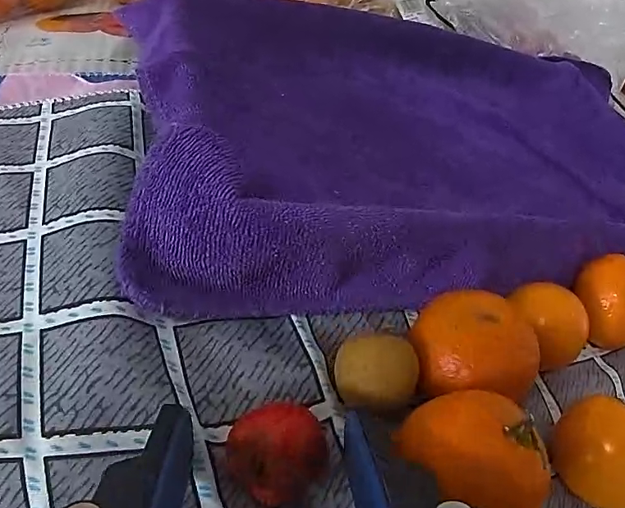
How much further away from here is the surface at (425, 251) than the surface at (318, 451) (cm)?
4 cm

Estimate the true distance between the surface at (602, 277) and the surface at (318, 451). Use cm.
14 cm

So how far away from us is the surface at (156, 74) in this picture (cm)?
18 cm

Estimate the distance between the camera and the surface at (6, 450). Use cm.
10 cm

Find the distance between the surface at (602, 277) and the camera. Use cm.
18 cm

How far are the surface at (156, 74) and the surface at (6, 450) from each other (cm)?
14 cm

